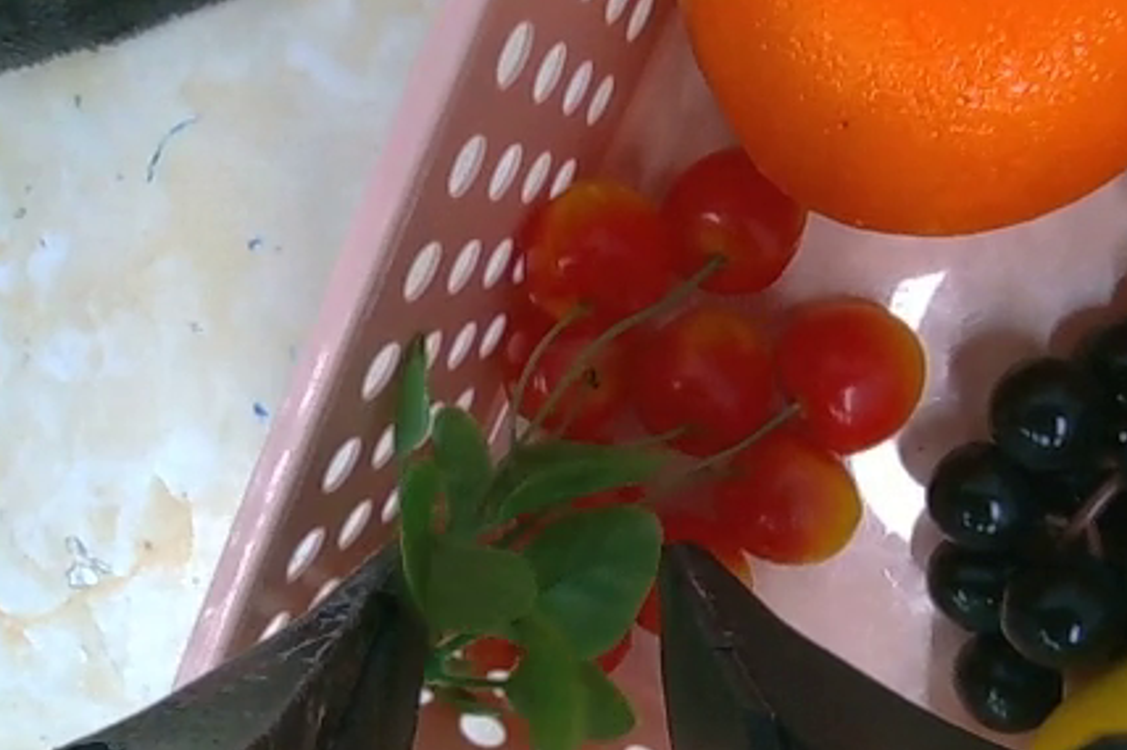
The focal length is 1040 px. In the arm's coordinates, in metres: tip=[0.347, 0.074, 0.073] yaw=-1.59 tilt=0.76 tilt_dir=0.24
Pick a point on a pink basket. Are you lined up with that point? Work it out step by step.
Pink basket: pixel (520, 119)
Where the gripper would land if lowered vertically: (545, 556)
Error right in the image: about -0.004 m
Error up in the image: about 0.062 m
Image right, in the arm's axes = (cos(yaw), sin(yaw)) = (cos(-1.59), sin(-1.59)) = (-0.019, -1.000)
Image up, in the arm's axes = (-sin(yaw), cos(yaw)) = (1.000, -0.019)
Move = error right * image right + error up * image up = -0.004 * (-0.019, -1.000) + 0.062 * (1.000, -0.019) = (0.062, 0.003) m
Target = tip + move = (0.347, 0.074) + (0.062, 0.003) = (0.409, 0.077) m
Distance to move = sqrt(0.062^2 + 0.003^2) = 0.062 m
Lined up (within 0.02 m)? 0.062 >= 0.02, so no
